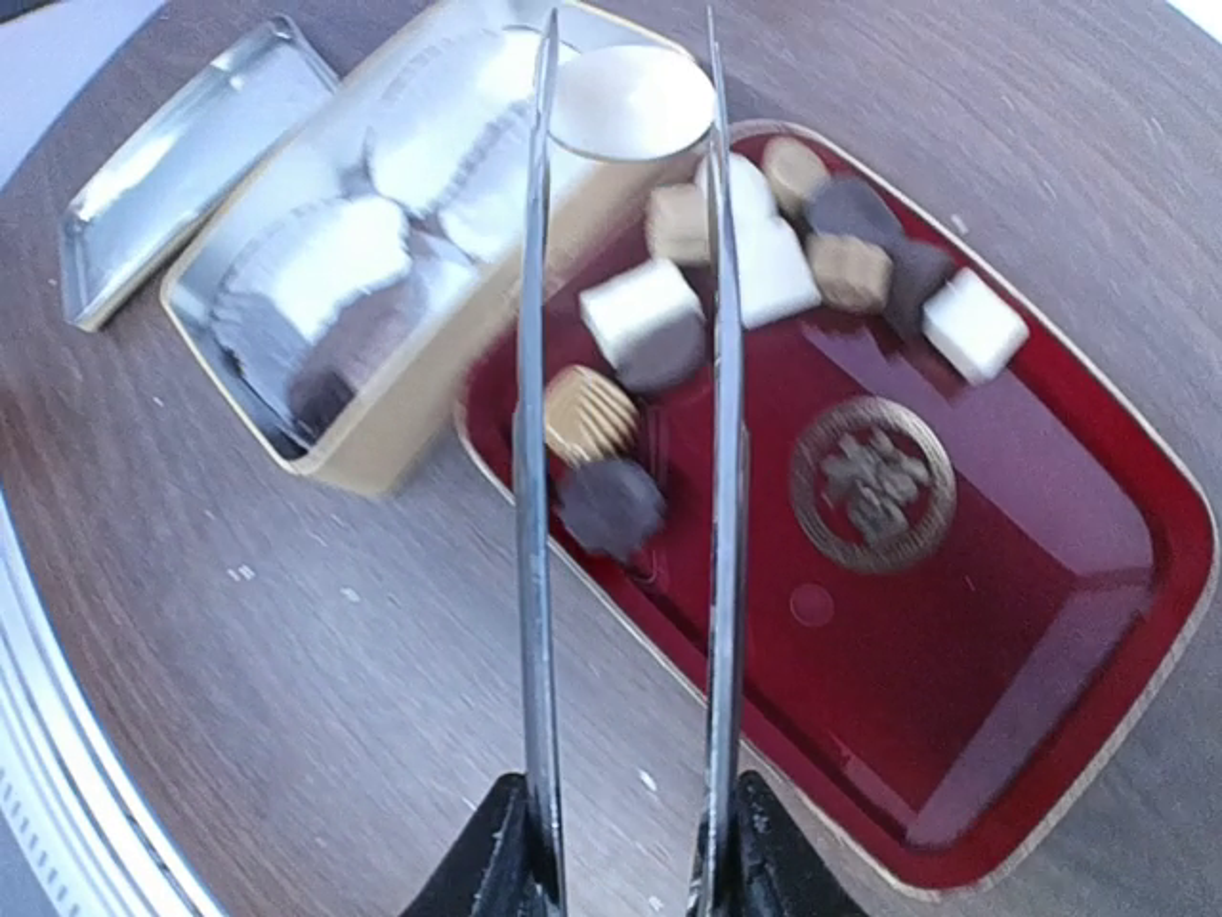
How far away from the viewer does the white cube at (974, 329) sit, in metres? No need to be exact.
0.19 metres.
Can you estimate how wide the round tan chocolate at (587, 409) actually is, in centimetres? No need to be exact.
3 centimetres.
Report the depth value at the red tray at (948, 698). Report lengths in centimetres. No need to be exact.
18 centimetres.
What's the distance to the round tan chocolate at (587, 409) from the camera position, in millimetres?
197 millimetres.
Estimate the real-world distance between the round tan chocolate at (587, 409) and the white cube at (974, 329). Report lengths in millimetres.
128 millimetres.
